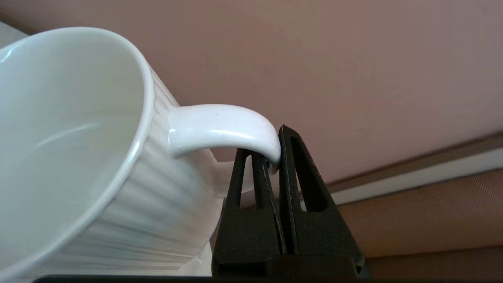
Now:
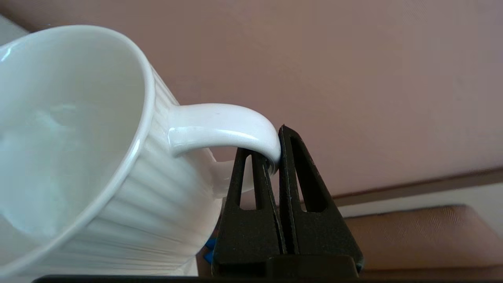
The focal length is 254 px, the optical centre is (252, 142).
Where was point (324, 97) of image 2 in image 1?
[325, 54]
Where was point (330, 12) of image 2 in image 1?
out of view
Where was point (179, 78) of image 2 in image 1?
[174, 59]
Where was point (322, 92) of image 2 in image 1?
[321, 48]
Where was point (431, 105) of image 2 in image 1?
[452, 43]
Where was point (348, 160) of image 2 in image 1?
[367, 127]
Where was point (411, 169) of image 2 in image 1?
[443, 129]
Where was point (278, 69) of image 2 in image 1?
[269, 30]
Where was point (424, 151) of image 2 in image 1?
[455, 104]
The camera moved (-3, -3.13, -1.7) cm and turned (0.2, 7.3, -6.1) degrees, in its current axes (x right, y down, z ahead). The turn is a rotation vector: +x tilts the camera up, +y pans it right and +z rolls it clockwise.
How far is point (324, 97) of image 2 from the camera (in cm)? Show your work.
Match in image 1: (325, 54)
Lens distortion: small
Corrected for the turn = (325, 54) rotated by (-0.2, -7.3, 6.1) degrees = (300, 64)
Disparity in y = 64 - 97 = -33 px
Pixels from centre = 64 - 142 = -78 px
Depth = (focal length × move down - pixels from centre × move ahead) / disparity = (254 × (-3.13) - (-78) × (-1.7)) / (-33) = (-795.02 - 132.6) / (-33) = -927.62 / (-33) = 28.1 cm
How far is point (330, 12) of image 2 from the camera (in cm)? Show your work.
Match in image 1: out of view, so can't triangulate
Depth by eye ≈ 20.2 cm
